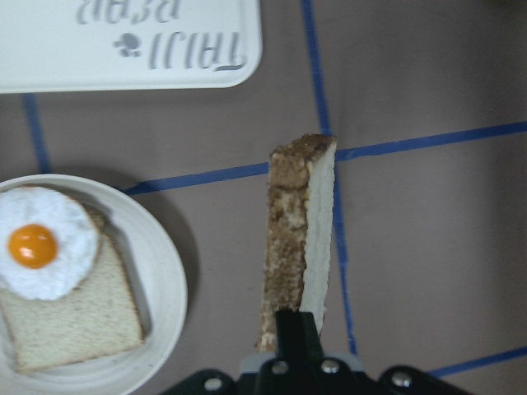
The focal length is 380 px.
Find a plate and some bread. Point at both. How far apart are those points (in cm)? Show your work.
Plate: at (158, 281), depth ≈ 33.2 cm
Bread: at (92, 322), depth ≈ 32.0 cm
Difference across the image ≈ 6.1 cm
Depth difference = 33.2 - 32.0 = 1.2 cm
Distance = sqrt(difference across the image^2 + depth difference^2) = sqrt(6.1^2 + 1.2^2) = 6.2 cm
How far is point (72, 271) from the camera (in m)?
0.30
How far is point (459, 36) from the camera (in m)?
0.36
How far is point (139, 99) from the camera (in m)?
0.32
